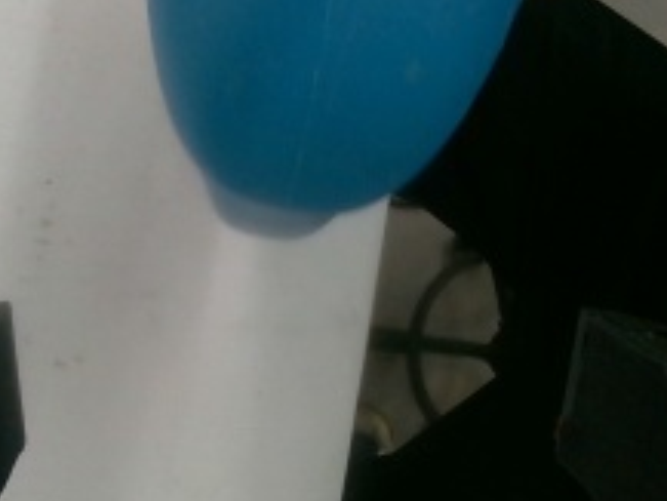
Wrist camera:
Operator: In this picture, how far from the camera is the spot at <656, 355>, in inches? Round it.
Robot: Somewhere near 3 in.
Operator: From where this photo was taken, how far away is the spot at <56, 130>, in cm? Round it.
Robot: 35 cm, roughly.
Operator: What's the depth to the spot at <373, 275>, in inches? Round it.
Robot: The camera is 15 in from the spot at <373, 275>.
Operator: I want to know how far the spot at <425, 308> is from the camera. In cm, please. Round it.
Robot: About 96 cm from the camera.
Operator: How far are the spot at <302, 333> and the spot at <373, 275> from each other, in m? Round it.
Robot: Around 0.05 m.
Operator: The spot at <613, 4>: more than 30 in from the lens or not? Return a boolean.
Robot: true
